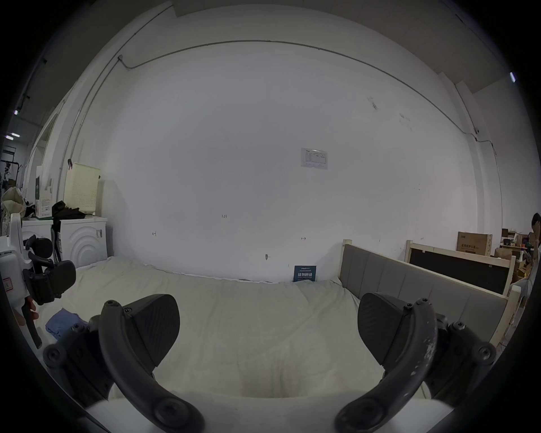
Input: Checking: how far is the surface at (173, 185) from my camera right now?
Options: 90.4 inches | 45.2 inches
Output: 45.2 inches
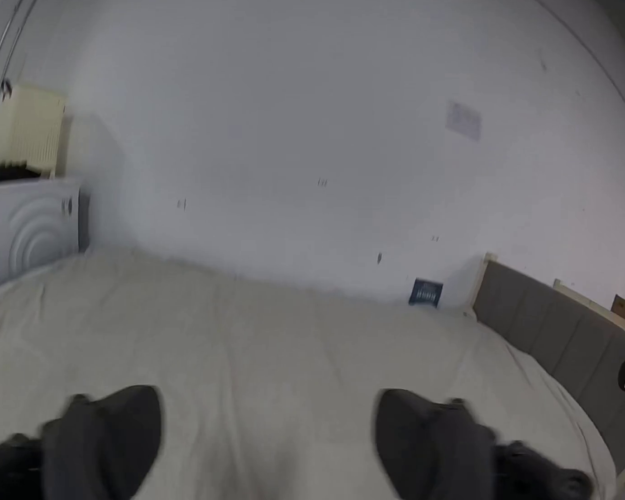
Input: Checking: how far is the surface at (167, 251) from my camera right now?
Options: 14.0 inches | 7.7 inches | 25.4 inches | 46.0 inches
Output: 46.0 inches
